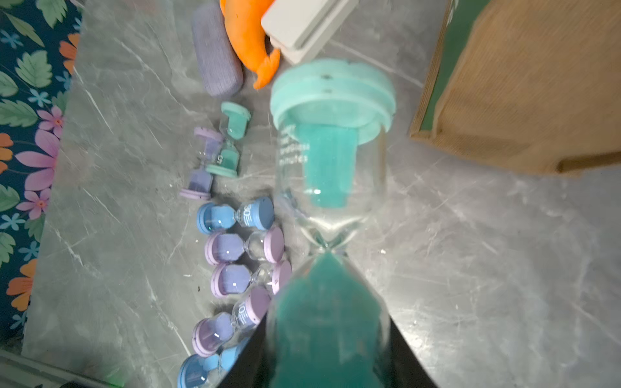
**Question:** Need the camera-distance difference: the point at (136, 164) minus the point at (422, 48). [inches] Round it.
**Answer:** 4 inches

**Question:** Need the camera-distance difference: the point at (201, 124) minus the point at (528, 89). [inches] Round it.
**Answer:** 10 inches

**Question:** Need the camera-distance difference: the point at (412, 63) minus the point at (507, 260). [inches] Round it.
**Answer:** 2 inches

